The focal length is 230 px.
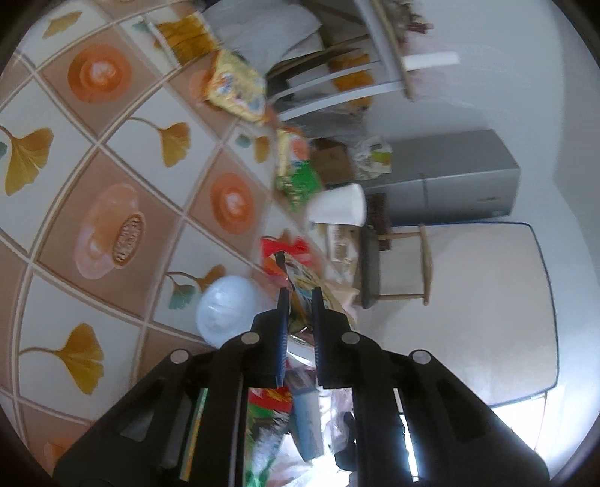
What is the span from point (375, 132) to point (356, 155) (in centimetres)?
79.1

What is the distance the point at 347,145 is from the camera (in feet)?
4.389

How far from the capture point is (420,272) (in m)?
1.536

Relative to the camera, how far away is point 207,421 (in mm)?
40

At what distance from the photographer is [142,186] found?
145 millimetres

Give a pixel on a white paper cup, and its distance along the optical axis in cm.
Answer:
(339, 206), 36.2 cm

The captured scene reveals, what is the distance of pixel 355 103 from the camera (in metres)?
1.453

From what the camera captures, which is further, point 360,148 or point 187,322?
point 360,148

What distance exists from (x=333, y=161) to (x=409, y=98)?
0.827 metres

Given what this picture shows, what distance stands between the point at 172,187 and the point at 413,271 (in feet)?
5.600

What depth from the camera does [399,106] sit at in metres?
1.662

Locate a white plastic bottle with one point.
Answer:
[227, 307]

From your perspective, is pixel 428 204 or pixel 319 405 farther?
pixel 428 204

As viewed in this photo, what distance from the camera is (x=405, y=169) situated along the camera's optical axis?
1687mm

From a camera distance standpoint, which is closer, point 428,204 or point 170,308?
point 170,308

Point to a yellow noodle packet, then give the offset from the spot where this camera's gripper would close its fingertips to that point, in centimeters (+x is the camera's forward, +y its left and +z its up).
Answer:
(236, 88), offset (8.8, 7.5, 20.9)

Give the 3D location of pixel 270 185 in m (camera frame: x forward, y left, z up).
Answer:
(0.303, 0.042, 0.072)

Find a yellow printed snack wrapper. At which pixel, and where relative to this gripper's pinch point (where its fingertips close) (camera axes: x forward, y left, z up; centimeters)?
(300, 274), offset (1.3, 0.0, 1.3)

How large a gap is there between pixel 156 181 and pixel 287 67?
1.363m

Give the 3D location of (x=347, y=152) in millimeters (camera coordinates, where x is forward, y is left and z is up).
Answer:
(1374, -292, 547)

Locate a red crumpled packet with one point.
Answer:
(285, 247)

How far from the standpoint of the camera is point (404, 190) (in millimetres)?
1691
